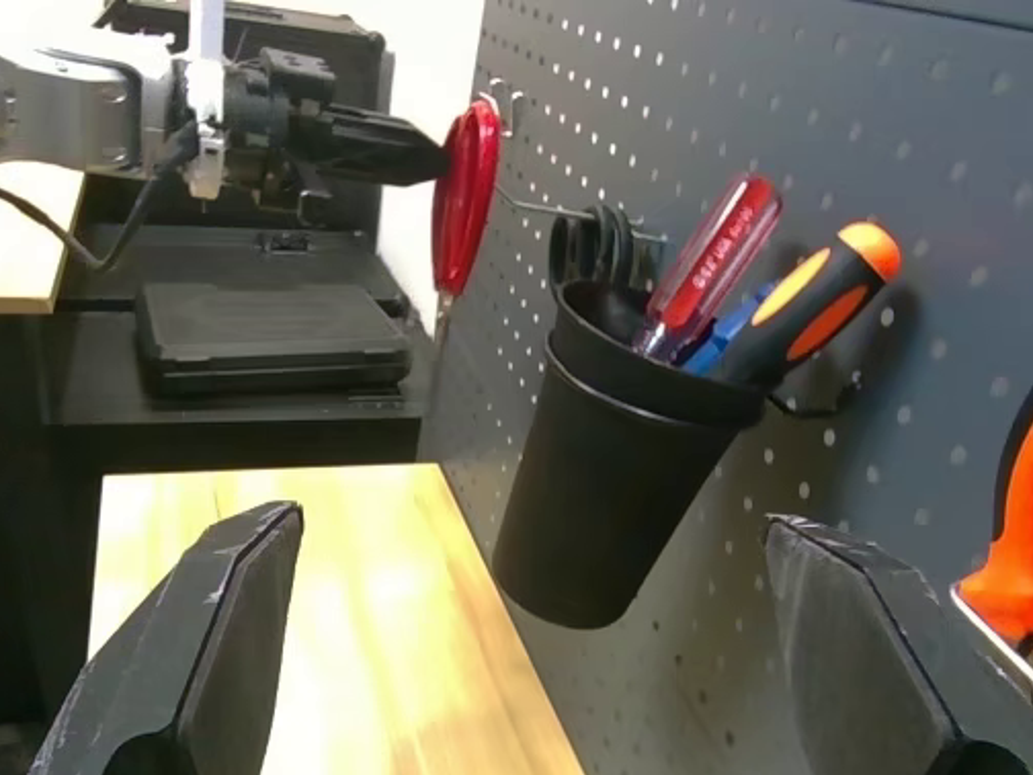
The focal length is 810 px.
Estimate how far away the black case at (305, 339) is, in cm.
102.9
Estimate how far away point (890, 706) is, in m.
0.089
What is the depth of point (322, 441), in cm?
103.3
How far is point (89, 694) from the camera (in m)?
0.079
